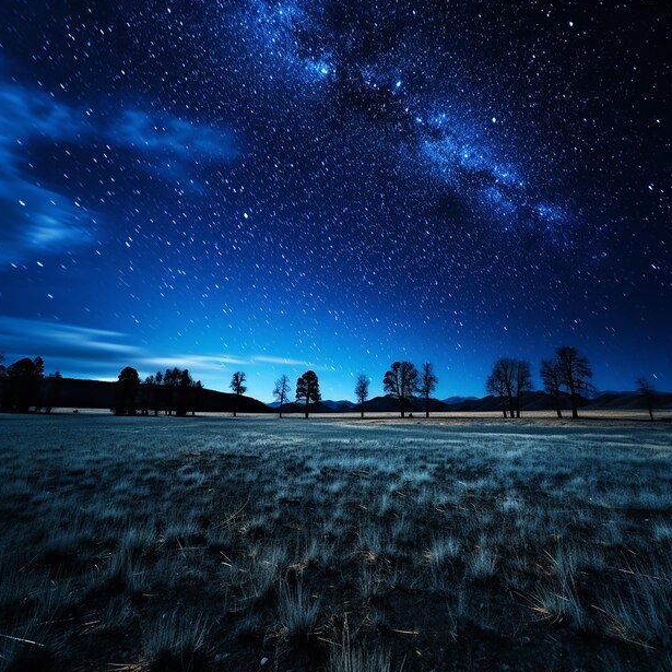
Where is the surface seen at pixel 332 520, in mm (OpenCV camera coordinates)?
(-60, 3705, 6284)

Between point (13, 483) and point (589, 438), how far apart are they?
3245 cm

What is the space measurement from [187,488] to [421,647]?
751 cm

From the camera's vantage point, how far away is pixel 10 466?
1051 centimetres

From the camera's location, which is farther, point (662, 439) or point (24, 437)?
point (662, 439)

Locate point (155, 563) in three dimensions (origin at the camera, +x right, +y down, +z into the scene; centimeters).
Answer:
(-254, 324, 447)

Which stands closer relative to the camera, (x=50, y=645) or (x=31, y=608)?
(x=50, y=645)

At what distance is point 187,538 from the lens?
541 cm

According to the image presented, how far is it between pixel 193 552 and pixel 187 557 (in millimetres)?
206

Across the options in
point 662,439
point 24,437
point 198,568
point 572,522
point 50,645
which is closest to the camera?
point 50,645

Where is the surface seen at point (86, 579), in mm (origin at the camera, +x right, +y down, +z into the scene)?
(-3053, 3019, 3881)

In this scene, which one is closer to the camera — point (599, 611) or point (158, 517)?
point (599, 611)

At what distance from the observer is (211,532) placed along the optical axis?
18.4 feet

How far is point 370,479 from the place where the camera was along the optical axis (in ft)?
33.3

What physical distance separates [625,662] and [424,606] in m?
1.72

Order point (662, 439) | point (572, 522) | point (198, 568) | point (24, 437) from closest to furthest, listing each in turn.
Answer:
point (198, 568) < point (572, 522) < point (24, 437) < point (662, 439)

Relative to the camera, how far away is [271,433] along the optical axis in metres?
28.6

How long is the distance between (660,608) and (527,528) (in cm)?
252

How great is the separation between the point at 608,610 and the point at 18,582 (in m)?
6.53

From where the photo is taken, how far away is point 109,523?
19.2 feet

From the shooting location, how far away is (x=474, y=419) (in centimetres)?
5882

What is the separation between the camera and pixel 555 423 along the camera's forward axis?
46084 mm

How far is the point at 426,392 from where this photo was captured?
68920mm
